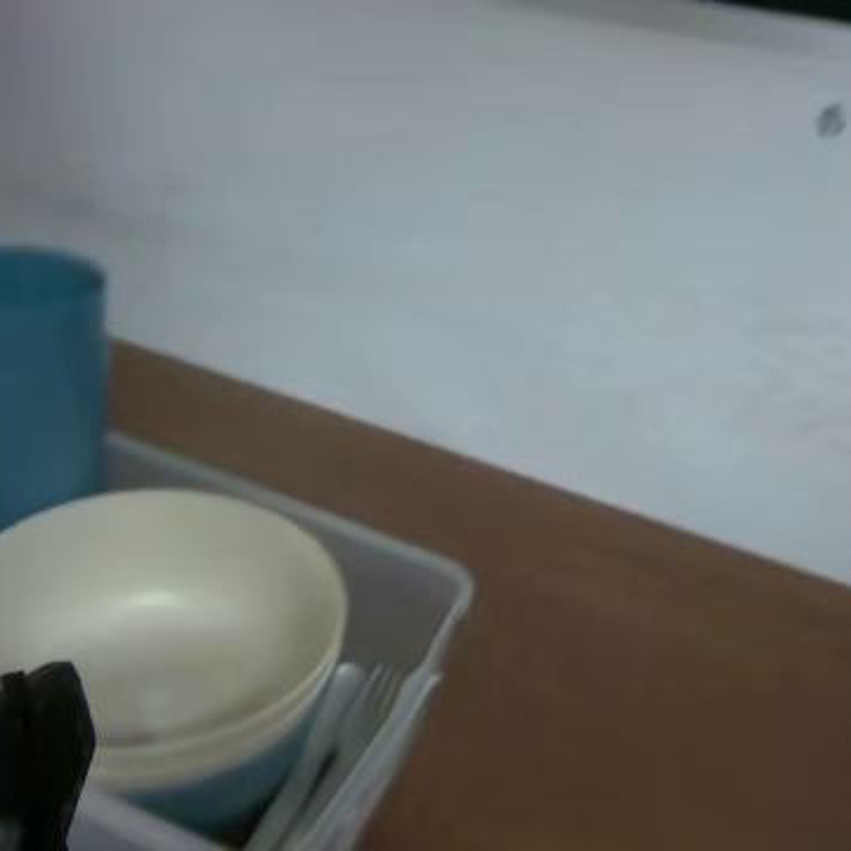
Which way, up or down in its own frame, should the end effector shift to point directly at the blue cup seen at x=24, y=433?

down

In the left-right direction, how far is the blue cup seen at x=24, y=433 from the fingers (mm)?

206 millimetres to the left

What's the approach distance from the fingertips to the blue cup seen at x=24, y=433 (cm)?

24.9 centimetres

